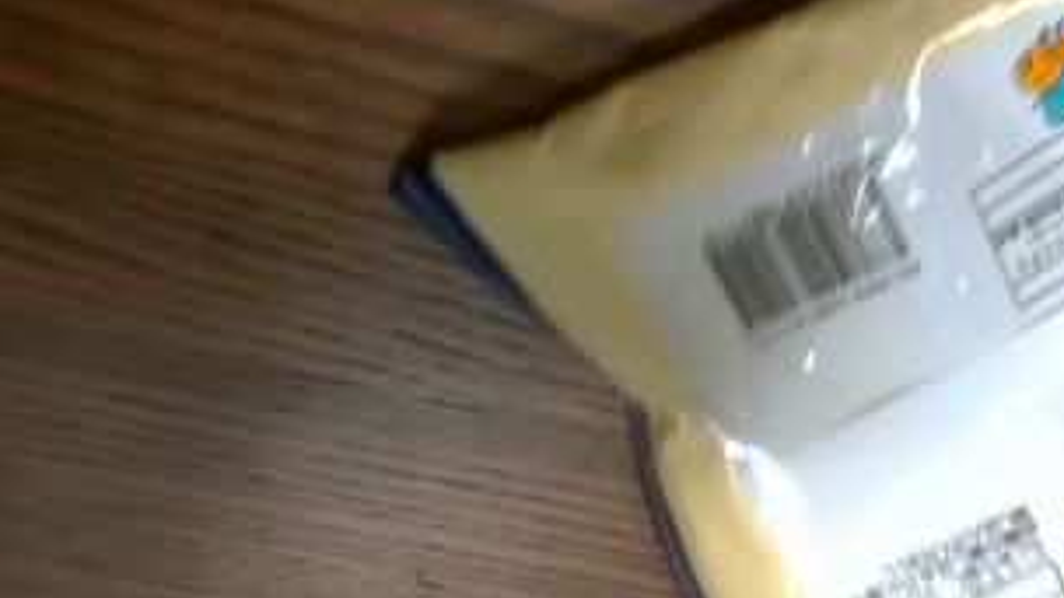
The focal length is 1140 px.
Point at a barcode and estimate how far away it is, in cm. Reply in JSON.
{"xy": [817, 243], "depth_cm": 16.2}
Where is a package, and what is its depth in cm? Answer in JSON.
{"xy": [988, 264], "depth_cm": 16.6}
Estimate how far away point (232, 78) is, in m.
0.17
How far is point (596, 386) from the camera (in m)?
0.20
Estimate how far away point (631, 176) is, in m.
0.16
